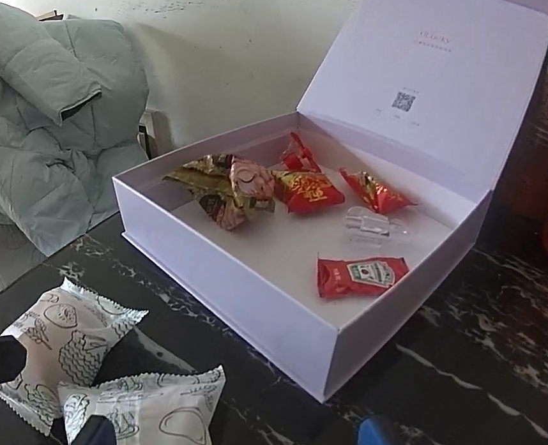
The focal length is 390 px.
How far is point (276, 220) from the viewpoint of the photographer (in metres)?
0.341

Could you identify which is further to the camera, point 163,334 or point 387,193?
point 387,193

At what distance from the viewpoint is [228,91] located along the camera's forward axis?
0.765 meters

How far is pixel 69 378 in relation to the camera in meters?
0.177

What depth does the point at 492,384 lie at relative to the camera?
210 millimetres

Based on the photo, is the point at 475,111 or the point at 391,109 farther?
the point at 391,109

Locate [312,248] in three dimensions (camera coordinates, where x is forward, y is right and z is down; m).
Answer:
(0.310, 0.030, 0.020)

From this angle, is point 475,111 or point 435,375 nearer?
point 435,375

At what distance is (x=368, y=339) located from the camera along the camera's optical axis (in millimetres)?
205

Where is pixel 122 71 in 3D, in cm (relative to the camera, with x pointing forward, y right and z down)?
(78.5, -31.9, -35.2)

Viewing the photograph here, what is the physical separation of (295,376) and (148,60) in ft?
2.798

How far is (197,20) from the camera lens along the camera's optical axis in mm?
717

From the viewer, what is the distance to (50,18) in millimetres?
910

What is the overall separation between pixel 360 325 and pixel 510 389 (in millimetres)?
127

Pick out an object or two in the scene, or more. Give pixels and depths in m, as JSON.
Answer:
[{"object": "ketchup sachet", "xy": [359, 277], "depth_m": 0.270}, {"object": "open white box", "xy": [241, 314], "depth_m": 0.229}]

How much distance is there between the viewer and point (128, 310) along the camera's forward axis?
0.226 meters

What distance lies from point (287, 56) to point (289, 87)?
0.059 m

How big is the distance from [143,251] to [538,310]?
0.331 meters
